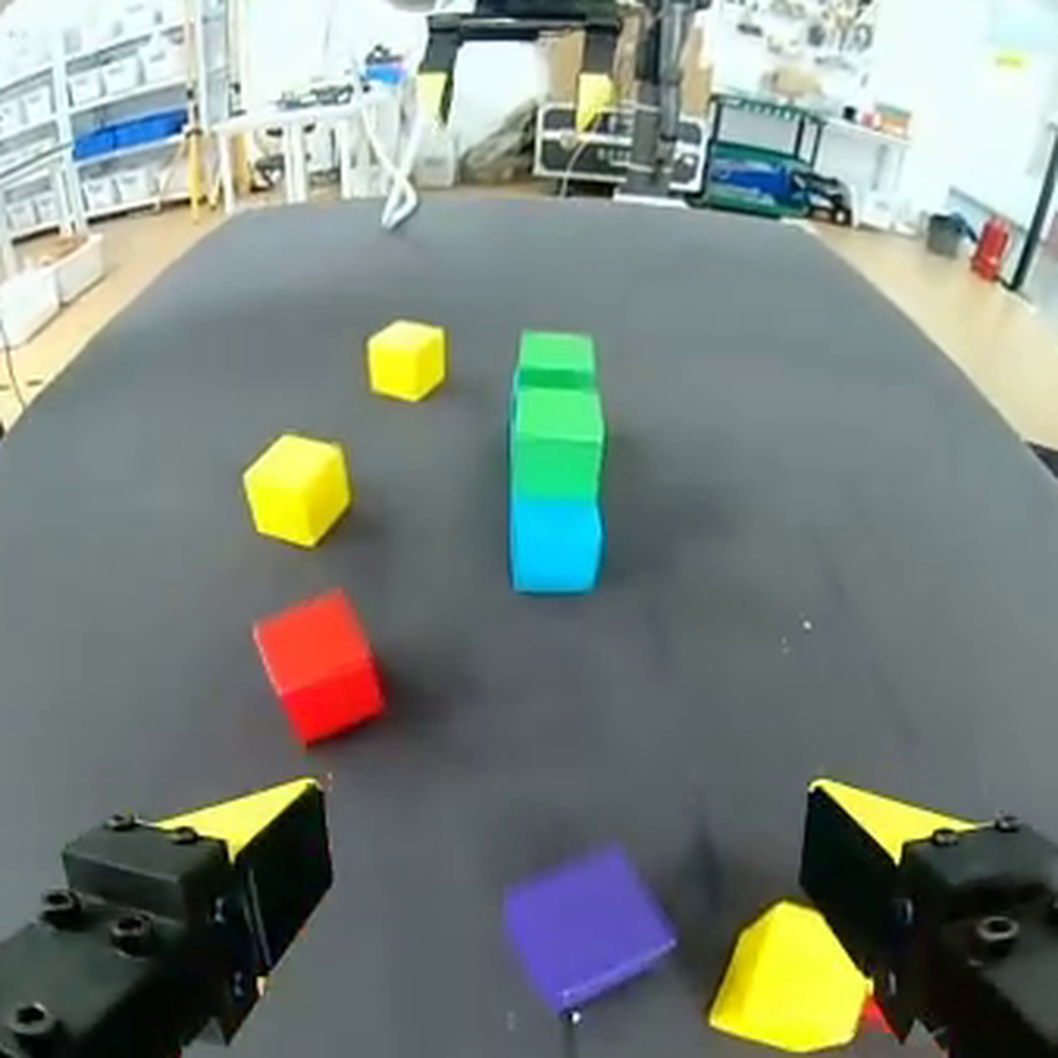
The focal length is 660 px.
A rangefinder aimed at the green cube near <558, 424> accidentally measured the purple cube near <586, 924> instead. Is the resulting reading for the green cube near <558, 424> too high or too low?
Answer: Too low
Suppose the picture is rotated 270 degrees counterclockwise. Is the yellow cube near <295, 486> then in the top or bottom half?
Answer: Top
Which direction, right or left, would you tug the small red cube near <314, 646> to get it nearer the middle of the image?
Answer: Right
If this photo were rotated 90 degrees counterclockwise, would the small red cube near <314, 646> be above or below the green cube near <558, 424>?
Answer: Below
Starting at the yellow cube near <295, 486> and applying the offset to the green cube near <558, 424> twice, on which side of the green cube near <558, 424> do you land, left or right?
Answer: Right
